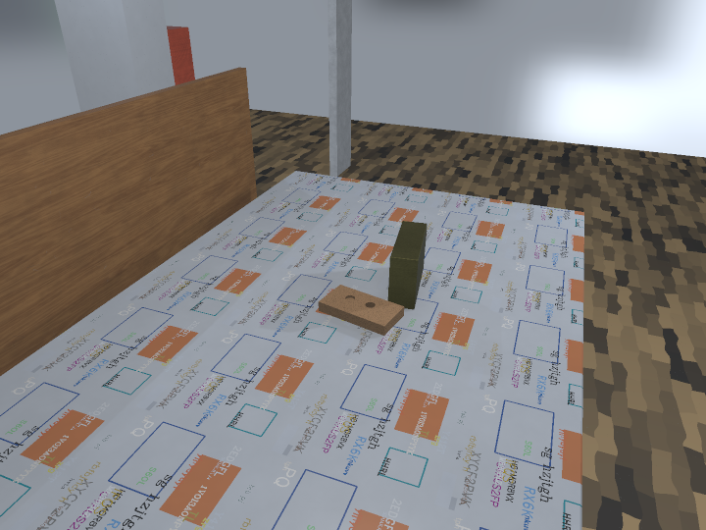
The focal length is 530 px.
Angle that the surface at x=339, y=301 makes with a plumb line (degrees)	90
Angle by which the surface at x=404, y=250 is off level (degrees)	0
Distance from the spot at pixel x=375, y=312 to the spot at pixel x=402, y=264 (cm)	8
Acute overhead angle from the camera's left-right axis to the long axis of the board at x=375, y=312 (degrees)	33
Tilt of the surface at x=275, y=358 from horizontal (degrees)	0
